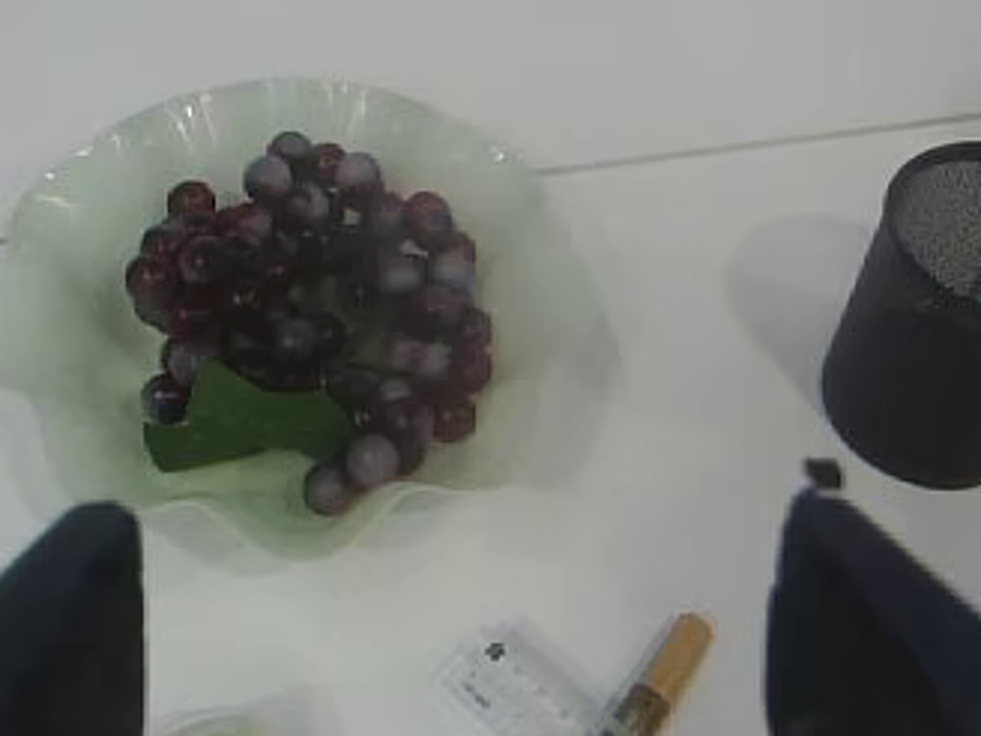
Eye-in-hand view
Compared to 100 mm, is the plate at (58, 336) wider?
Yes.
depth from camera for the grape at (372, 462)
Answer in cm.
Roughly 50.6 cm from the viewpoint.
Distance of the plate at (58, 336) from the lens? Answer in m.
The plate at (58, 336) sits about 0.542 m away.
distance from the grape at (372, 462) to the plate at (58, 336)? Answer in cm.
I'd say 12.9 cm.
